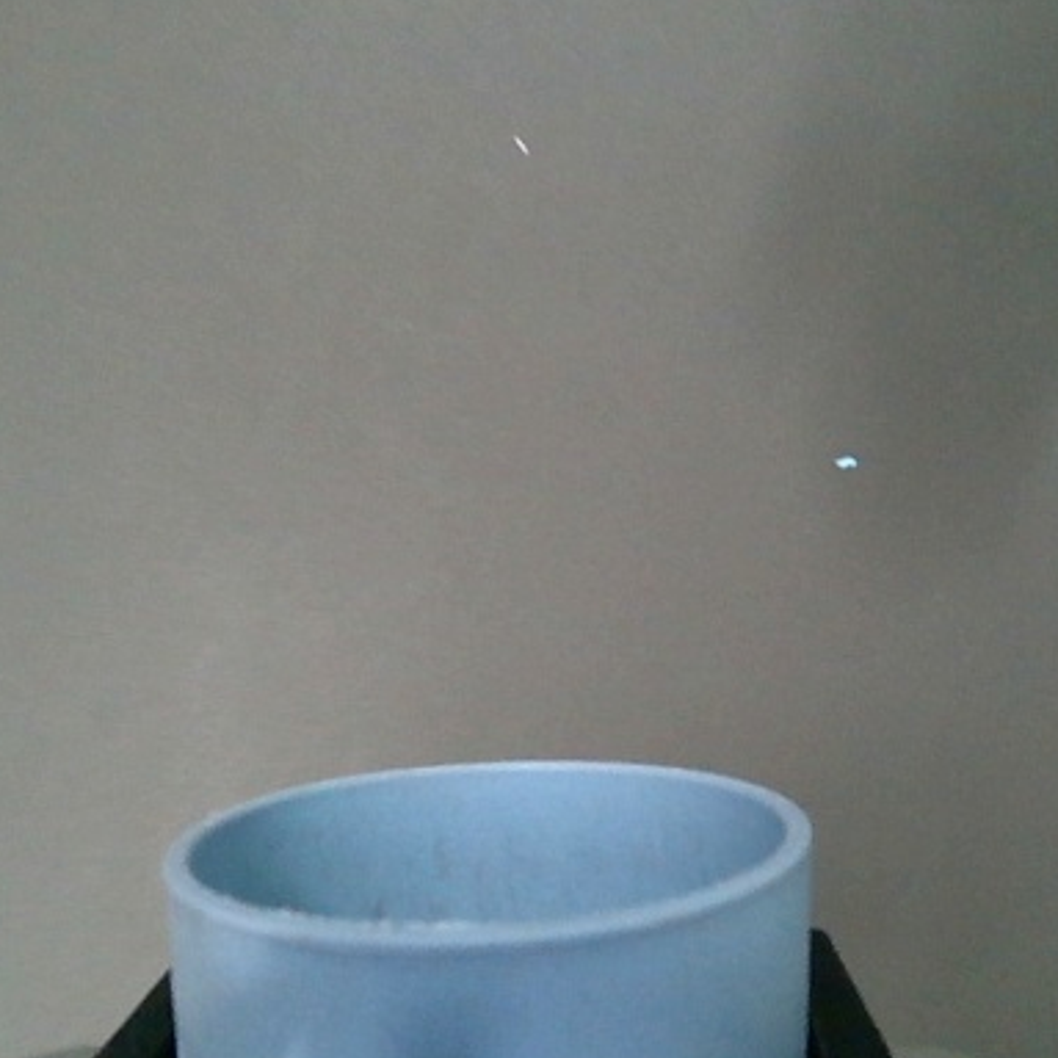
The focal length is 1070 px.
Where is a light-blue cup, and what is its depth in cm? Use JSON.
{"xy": [490, 1001], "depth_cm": 9.6}
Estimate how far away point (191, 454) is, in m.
0.396
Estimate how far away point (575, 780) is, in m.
0.164
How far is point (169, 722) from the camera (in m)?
0.425
